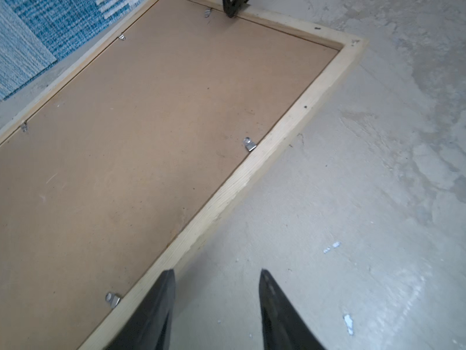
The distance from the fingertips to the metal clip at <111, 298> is 136 mm.
